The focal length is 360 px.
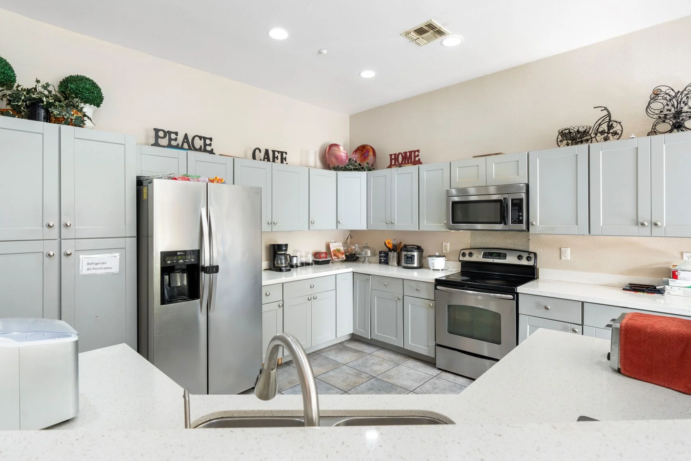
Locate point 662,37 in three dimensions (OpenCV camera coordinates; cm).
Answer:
(242, -147, 276)

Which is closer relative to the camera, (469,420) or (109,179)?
(469,420)

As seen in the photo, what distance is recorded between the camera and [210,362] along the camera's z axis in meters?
2.77

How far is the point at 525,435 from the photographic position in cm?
45

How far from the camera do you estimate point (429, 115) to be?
419cm

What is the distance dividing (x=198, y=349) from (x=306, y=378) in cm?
237

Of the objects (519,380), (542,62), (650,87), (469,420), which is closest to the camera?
(469,420)

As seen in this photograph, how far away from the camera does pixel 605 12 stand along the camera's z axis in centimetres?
255

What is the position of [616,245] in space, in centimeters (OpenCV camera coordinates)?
(222, 12, 301)

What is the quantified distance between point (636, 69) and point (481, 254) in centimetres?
196

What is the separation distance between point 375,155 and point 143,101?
2.70 m

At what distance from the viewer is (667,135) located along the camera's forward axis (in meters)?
2.52

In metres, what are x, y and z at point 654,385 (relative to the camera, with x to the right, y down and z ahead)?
(1.09, 0.55, 1.31)

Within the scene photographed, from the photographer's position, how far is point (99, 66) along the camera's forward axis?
9.47 ft

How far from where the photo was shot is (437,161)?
4.12 meters

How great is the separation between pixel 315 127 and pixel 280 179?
3.93 feet

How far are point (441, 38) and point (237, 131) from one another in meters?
2.20

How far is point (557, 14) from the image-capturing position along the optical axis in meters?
2.55

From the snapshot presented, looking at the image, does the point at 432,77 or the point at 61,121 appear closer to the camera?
the point at 61,121

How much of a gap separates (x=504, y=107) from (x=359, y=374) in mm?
2951

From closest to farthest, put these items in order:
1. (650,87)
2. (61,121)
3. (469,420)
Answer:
(469,420), (61,121), (650,87)

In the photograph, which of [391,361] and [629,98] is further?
[391,361]

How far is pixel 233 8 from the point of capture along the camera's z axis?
244cm
